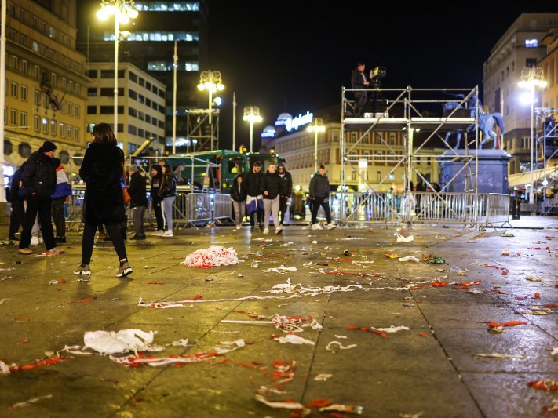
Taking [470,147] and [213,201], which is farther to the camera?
[470,147]

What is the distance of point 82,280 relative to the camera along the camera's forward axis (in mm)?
7155

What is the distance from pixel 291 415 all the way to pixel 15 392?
144cm

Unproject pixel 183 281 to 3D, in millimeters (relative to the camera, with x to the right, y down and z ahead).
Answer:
(-1151, 869, 7115)

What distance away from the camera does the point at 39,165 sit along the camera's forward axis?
34.5ft

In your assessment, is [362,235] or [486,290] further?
[362,235]

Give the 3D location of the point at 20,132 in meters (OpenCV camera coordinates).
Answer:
(-26.53, -7.88, 60.98)

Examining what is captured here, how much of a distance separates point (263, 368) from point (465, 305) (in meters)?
2.74

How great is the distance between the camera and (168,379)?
3.23 meters

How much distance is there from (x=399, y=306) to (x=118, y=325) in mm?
2494

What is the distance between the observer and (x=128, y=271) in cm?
743

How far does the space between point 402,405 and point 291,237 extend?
12918 mm

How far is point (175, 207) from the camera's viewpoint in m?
20.1

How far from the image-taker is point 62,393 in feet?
9.94

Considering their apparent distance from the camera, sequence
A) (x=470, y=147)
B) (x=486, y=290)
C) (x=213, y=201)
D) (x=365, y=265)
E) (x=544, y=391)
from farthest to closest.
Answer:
1. (x=470, y=147)
2. (x=213, y=201)
3. (x=365, y=265)
4. (x=486, y=290)
5. (x=544, y=391)

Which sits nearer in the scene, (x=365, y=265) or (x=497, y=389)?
(x=497, y=389)

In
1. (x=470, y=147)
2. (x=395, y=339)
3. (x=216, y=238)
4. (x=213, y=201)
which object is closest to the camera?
(x=395, y=339)

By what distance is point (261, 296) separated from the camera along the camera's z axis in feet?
19.4

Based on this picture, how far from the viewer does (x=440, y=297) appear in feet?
19.3

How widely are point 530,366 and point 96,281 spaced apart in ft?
17.0

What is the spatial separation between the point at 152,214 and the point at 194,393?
1875 cm

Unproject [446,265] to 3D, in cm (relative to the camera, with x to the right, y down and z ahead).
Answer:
(252, 85, 882)

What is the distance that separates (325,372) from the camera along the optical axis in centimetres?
333
